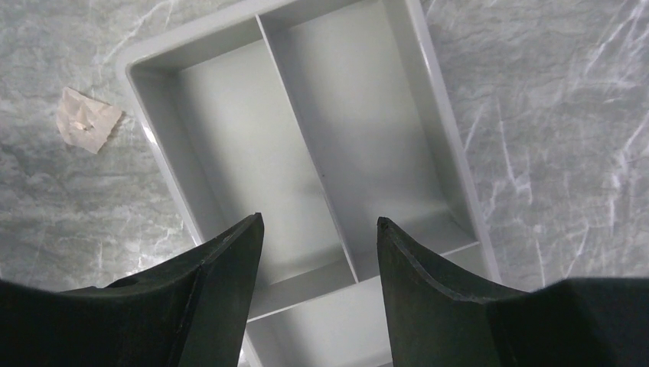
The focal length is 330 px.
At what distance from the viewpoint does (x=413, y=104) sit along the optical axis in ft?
0.626

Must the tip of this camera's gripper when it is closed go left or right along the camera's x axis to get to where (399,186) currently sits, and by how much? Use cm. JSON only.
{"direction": "right", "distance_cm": 4.7}

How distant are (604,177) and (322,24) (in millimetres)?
191

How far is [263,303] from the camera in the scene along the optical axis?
7.43 inches

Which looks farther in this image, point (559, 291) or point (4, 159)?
point (4, 159)

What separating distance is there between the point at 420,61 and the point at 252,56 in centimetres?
9.1

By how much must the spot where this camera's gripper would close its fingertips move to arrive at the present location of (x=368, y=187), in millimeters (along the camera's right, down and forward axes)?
(28, -15, 50)

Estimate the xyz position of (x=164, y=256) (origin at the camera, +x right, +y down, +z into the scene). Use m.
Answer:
(-0.104, 0.047, 0.206)

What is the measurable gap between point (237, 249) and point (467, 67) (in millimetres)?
160

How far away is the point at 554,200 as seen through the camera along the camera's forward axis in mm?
203

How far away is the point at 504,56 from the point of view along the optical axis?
18.7cm

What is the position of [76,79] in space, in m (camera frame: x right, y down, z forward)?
(-0.144, -0.058, 0.187)

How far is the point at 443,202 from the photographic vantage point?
201mm

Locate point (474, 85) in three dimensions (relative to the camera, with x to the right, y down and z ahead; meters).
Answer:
(0.083, -0.056, 0.190)

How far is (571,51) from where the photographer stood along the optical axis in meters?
0.187

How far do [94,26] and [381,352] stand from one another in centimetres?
26.0

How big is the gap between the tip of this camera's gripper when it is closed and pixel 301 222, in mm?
55

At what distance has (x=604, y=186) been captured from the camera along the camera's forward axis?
201 mm

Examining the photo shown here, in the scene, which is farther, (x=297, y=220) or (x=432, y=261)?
(x=297, y=220)

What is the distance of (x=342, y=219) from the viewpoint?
202 millimetres

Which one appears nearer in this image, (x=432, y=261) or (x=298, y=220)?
(x=432, y=261)

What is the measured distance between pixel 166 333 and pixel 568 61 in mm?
231

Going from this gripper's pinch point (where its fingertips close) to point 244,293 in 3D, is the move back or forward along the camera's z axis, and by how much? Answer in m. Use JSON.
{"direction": "back", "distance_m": 0.031}

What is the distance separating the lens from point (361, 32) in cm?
18.3

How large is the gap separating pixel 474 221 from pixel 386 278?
0.077m

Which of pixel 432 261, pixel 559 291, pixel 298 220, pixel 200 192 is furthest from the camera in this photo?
pixel 298 220

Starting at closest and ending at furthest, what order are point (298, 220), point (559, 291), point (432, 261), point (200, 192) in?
point (559, 291), point (432, 261), point (200, 192), point (298, 220)
